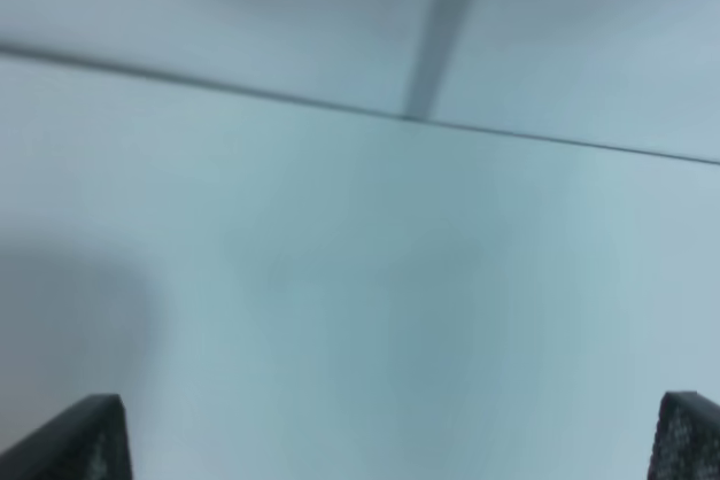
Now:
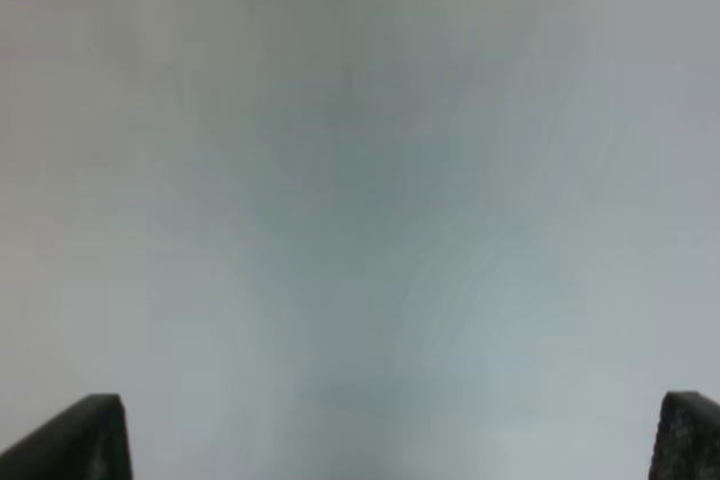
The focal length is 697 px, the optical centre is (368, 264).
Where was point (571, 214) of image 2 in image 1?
out of view
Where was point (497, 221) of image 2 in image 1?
out of view
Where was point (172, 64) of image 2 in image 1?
out of view
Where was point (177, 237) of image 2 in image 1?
out of view
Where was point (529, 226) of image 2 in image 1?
out of view
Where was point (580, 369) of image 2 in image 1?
out of view
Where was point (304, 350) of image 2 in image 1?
out of view
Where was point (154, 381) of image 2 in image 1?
out of view
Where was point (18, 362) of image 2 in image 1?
out of view
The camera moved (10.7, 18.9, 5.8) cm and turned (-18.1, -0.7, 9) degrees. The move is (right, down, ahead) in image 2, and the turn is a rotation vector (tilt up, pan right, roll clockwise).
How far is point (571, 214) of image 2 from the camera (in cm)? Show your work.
In image 1: out of view, so can't triangulate
Estimated depth ≈ 33.0 cm
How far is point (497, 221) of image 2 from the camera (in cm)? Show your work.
In image 1: out of view, so can't triangulate
Estimated depth ≈ 32.9 cm
